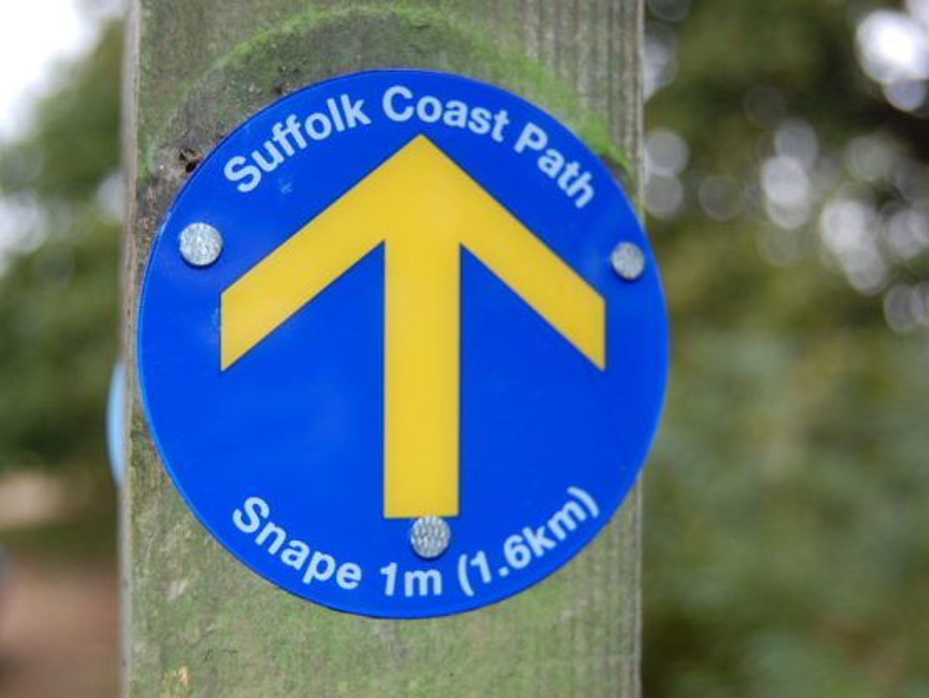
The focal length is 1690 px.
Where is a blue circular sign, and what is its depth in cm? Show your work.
Location: (404, 342)
Edges: (379, 71), (429, 613)
Apparent span = √((429 − 379)² + (613 − 71)²) = 544 px
Actual span ≈ 7.7 cm
Distance from the camera = focal length × actual span / apparent span = 1690 × 7.7 / 544 = 23.9 cm
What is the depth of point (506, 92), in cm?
24.4
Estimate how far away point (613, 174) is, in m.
0.25
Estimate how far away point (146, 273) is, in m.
0.23
